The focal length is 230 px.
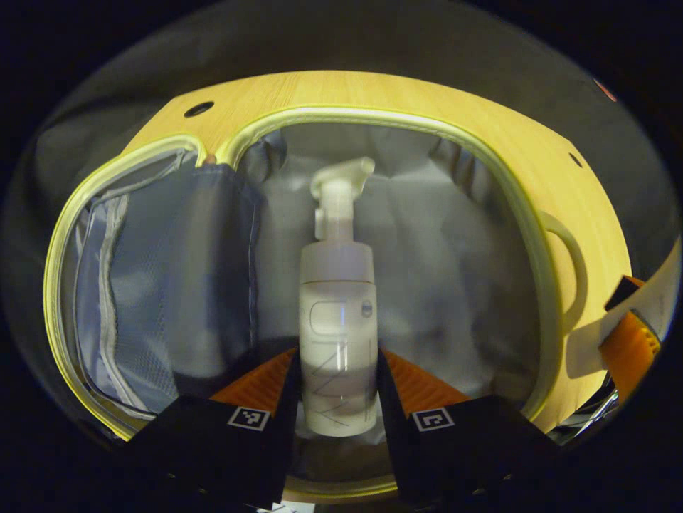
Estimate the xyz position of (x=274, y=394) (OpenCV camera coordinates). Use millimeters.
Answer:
(-29, 68, 80)

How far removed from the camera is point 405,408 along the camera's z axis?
0.068 m

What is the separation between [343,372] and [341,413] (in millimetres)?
30

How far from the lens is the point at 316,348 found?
4.17 inches

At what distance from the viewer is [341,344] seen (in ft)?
0.339

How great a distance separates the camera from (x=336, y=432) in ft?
0.294

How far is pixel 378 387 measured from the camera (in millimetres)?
108

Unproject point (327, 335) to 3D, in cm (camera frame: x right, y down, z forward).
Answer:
(-0.7, 4.4, 10.6)

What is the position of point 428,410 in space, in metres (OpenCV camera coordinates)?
(0.033, 0.066, 0.063)

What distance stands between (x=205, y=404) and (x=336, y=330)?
7.4 cm

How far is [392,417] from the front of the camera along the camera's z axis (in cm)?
7.0

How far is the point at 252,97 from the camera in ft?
0.791

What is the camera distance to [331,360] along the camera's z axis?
0.101m

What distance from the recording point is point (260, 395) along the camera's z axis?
3.02 inches
